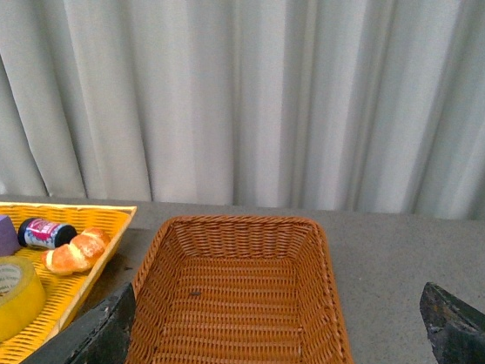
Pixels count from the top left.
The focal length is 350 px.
How far past the fingertips, in the pointing direction, is the brown basket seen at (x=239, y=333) (mm)? No need to be exact. Return JSON.
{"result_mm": 214}
in the cam frame, jaws up or down toward the brown basket
Return JSON.
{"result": "down"}
Lateral offset direction of the brown basket relative to the TCP: left or right? Return JSON.
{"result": "left"}
